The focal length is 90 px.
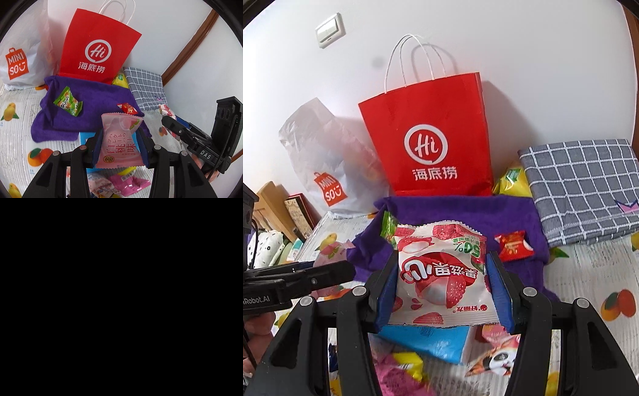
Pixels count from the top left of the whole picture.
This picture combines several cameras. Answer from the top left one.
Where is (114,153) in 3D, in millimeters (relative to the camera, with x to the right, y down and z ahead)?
(-6, 54, 96)

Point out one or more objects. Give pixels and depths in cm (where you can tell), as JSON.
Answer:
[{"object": "tablecloth", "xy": [18, 134]}, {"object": "purple towel", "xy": [85, 106], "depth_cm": 29.3}]

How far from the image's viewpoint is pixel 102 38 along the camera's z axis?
0.726ft

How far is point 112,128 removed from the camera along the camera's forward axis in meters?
0.116

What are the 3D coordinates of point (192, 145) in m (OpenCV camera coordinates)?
(0.095, 0.052, 0.086)

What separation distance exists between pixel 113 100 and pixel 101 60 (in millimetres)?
165

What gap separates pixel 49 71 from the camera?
9.33 inches

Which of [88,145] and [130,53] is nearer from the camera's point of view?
[88,145]

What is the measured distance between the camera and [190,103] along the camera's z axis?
20.77 inches

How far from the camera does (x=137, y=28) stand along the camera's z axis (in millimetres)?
312

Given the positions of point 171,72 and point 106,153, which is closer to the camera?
point 106,153

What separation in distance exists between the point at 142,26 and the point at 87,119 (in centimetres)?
45.2

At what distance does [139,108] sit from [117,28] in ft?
0.999

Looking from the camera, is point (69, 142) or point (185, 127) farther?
point (69, 142)

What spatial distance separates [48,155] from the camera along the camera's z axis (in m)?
0.150

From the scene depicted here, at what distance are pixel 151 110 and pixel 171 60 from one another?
42.4 centimetres

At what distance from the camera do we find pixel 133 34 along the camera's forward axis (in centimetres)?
23.8

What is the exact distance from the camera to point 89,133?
0.191m
